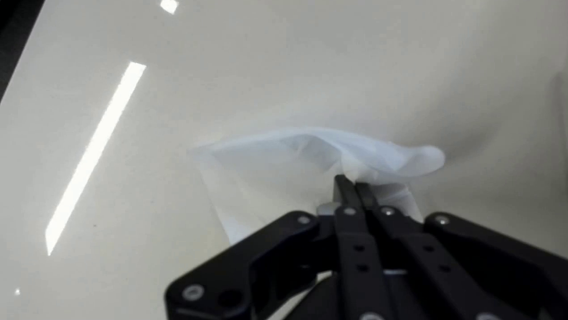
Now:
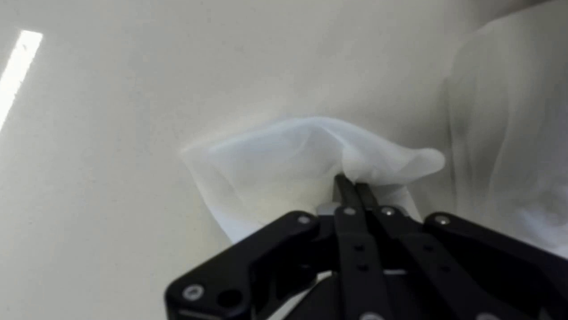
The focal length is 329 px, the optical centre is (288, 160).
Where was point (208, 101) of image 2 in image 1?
[311, 94]
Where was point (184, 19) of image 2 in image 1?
[294, 20]
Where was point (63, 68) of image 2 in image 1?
[191, 66]
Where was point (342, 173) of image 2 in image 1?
moved
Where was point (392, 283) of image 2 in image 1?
on the gripper
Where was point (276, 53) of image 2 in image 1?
[377, 47]
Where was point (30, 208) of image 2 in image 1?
[153, 188]
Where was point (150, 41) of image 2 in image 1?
[264, 40]
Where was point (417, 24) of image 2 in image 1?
[525, 13]
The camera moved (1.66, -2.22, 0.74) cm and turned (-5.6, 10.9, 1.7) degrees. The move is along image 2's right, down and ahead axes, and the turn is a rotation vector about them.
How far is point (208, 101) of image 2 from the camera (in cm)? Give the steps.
Same point in image 1: (311, 94)
Lens distortion: small
Without the rotation = (311, 94) rotated by (5.6, -10.9, -1.7) degrees = (245, 59)
Disparity in y = 59 - 101 = -42 px
Pixels from centre = 59 - 160 = -101 px
Depth = (focal length × move down - pixels from centre × move ahead) / disparity = (329 × (-2.22) - (-101) × 0.74) / (-42) = (-730.38 - (-74.74)) / (-42) = -655.64 / (-42) = 15.6 cm
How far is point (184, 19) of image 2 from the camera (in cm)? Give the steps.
Same point in image 1: (294, 20)
Lens distortion: small
Without the rotation = (294, 20) rotated by (5.6, -10.9, -1.7) degrees = (225, -22)
Disparity in x = 225 - 184 = 41 px
Pixels from centre = 225 - 288 = -63 px
Depth = (focal length × move right - pixels from centre × move ahead) / disparity = (329 × 1.66 - (-63) × 0.74) / 41 = (546.14 - (-46.62)) / 41 = 592.76 / 41 = 14.5 cm
